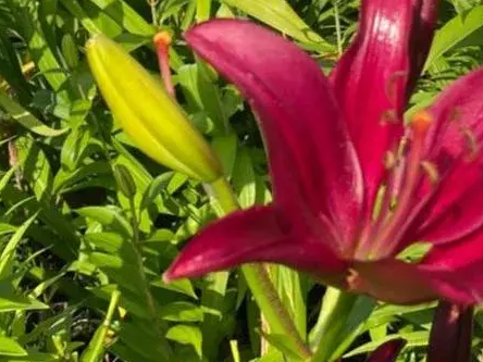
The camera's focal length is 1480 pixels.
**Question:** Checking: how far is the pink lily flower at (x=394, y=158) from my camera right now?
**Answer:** The distance from the camera to the pink lily flower at (x=394, y=158) comes out to 448mm.

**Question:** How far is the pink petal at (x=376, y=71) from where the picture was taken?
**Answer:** Relative to the camera, the pink petal at (x=376, y=71) sits at a depth of 465mm.

